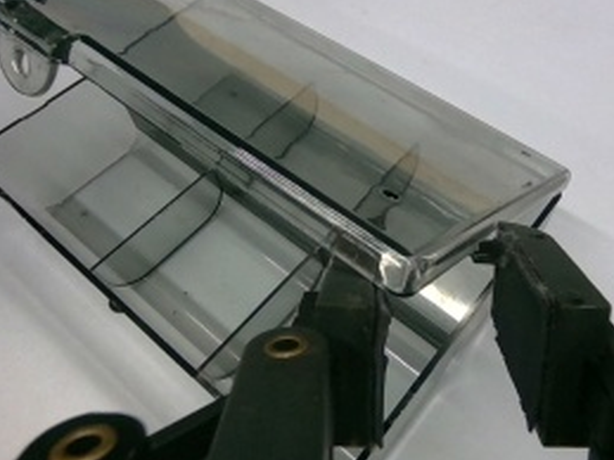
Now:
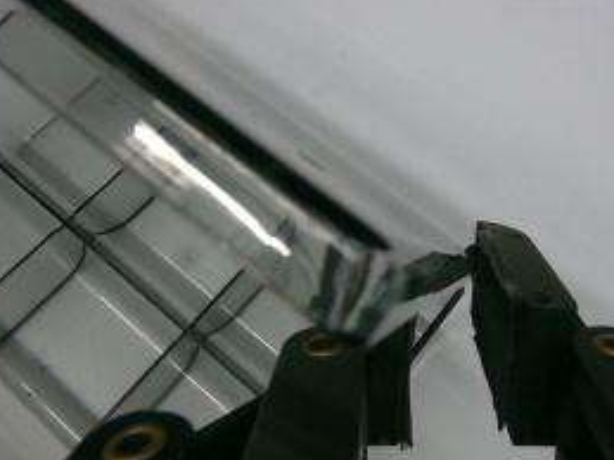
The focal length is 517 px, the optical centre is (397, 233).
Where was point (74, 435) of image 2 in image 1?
[212, 342]
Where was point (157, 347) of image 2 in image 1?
[281, 274]
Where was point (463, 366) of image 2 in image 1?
hidden
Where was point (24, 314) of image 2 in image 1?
[166, 253]
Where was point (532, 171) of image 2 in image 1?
[590, 142]
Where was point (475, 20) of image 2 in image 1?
[529, 33]
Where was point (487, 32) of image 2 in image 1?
[540, 41]
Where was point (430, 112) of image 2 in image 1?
[499, 99]
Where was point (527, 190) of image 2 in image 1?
[587, 156]
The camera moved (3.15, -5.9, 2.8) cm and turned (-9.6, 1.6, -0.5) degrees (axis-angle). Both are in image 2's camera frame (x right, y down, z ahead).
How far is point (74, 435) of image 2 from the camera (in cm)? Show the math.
Same point in image 1: (212, 342)
Lens distortion: small
Without the rotation = (212, 342) rotated by (9.6, -1.6, 0.5) degrees = (199, 253)
Parallax in y = 253 − 435 = -182 px
Pixels from centre = 253 − 233 = 20 px
Depth = (focal length × move down − pixels from centre × move ahead) / parallax = (517 × (-5.9) − 20 × 2.8) / (-182) = (-3050.3 − 56) / (-182) = -3106.3 / (-182) = 17.1 cm
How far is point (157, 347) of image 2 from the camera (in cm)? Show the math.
Same point in image 1: (281, 274)
Lens distortion: small
Without the rotation = (281, 274) rotated by (9.6, -1.6, 0.5) degrees = (266, 186)
Parallax in y = 186 − 347 = -161 px
Pixels from centre = 186 − 233 = -47 px
Depth = (focal length × move down − pixels from centre × move ahead) / parallax = (517 × (-5.9) − (-47) × 2.8) / (-161) = (-3050.3 − (-131.6)) / (-161) = -2918.7 / (-161) = 18.1 cm
